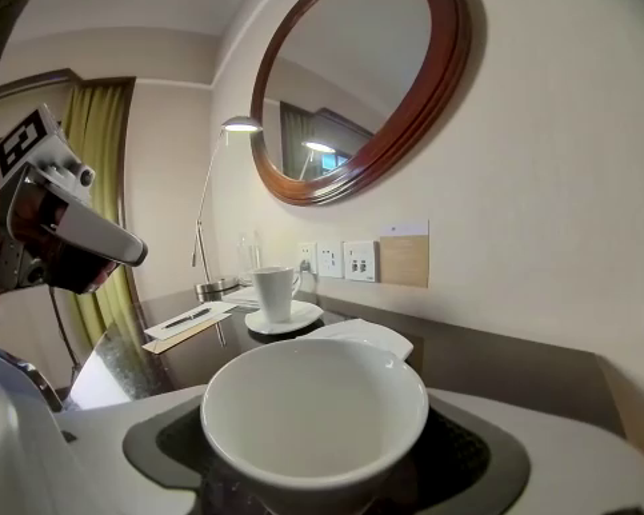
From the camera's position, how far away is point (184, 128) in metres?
1.161

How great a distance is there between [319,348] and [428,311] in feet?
0.983

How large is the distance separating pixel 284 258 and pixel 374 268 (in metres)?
0.360

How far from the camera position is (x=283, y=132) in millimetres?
605

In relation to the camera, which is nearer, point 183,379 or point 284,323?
point 183,379

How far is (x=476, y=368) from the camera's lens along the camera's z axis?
17.5 centimetres

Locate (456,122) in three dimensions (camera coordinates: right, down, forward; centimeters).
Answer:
(21.3, -22.4, 26.5)

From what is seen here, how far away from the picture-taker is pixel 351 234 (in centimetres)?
45.8

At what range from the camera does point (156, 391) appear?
0.551 ft

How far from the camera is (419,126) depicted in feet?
0.967

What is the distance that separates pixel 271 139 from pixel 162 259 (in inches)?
40.80

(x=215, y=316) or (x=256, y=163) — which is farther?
(x=256, y=163)

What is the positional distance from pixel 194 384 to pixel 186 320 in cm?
26.2

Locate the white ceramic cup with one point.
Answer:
(314, 420)

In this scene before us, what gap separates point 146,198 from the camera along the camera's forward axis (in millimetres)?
1027

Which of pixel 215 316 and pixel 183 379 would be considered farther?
pixel 215 316

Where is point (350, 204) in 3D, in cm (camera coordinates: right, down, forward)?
(6.3, -11.9, 45.1)

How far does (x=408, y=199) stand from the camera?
1.145 ft
